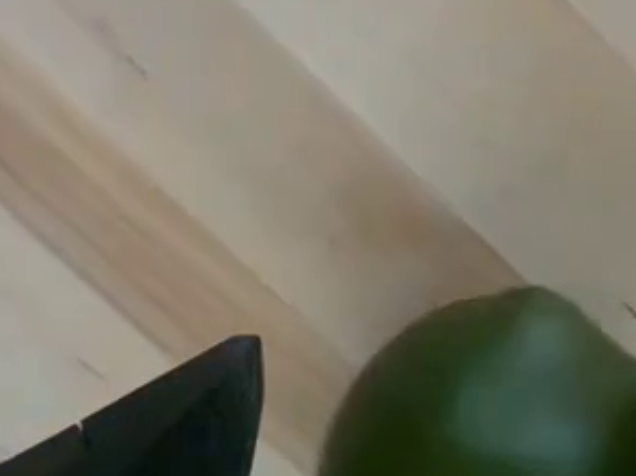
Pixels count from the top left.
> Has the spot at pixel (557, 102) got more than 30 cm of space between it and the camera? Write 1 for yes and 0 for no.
0
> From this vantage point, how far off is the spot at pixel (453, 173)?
Maybe 14.8 cm.
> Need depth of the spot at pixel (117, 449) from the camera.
Roughly 7.3 cm from the viewpoint.
